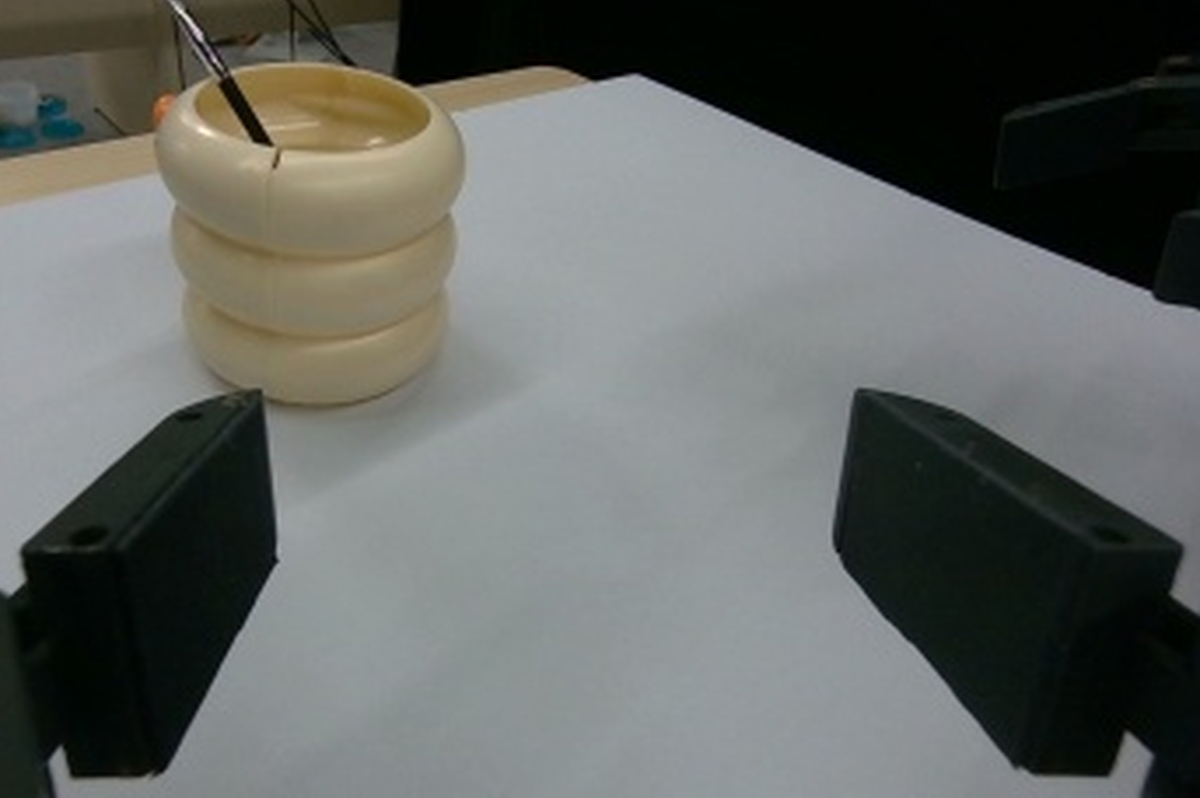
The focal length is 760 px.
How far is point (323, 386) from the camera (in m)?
0.270
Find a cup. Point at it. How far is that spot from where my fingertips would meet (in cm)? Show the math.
Where the fingertips would meet: pixel (561, 429), depth ≈ 11.4 cm
Cup: pixel (313, 225), depth ≈ 22.9 cm
Ahead = object depth − fingertip depth = 22.9 − 11.4 = 11.5 cm
Right of the fingertips ≈ -6.5 cm
Down from the fingertips ≈ -5.4 cm
Distance = √(ahead² + right² + down²) = √(11.5² + (-6.5)² + (-5.4)²) = 14.3 cm
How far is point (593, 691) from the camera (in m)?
0.212
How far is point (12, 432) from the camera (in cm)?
25.4
